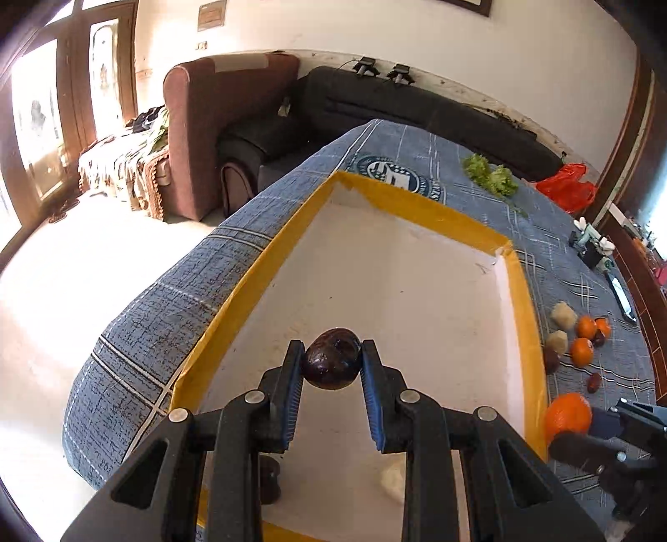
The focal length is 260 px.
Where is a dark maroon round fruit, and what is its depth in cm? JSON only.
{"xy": [332, 362], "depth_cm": 9.8}
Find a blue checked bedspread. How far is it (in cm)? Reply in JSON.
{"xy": [179, 317], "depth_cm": 15.8}
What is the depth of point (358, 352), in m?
0.105
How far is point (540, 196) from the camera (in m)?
0.513
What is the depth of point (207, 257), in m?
0.201
